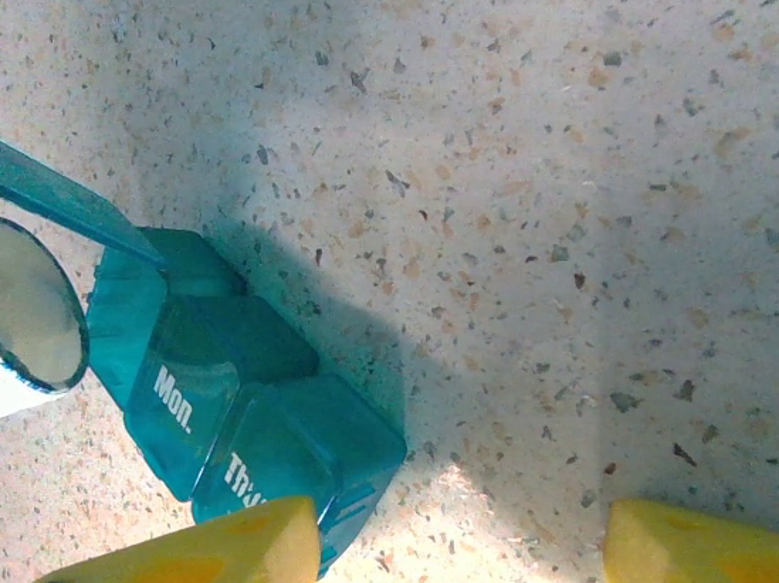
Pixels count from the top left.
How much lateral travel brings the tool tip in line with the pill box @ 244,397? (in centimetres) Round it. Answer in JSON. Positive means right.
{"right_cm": -4}

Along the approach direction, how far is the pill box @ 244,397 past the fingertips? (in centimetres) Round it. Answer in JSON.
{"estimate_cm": 2}

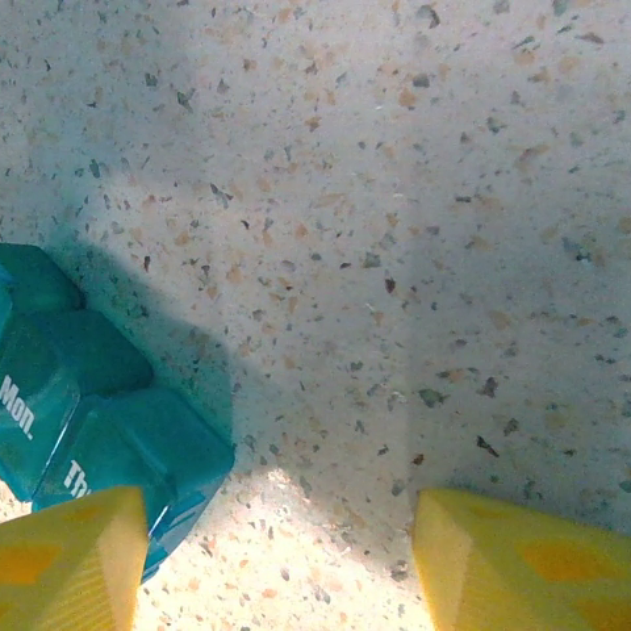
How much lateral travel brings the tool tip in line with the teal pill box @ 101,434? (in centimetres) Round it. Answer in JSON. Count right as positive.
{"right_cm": -4}

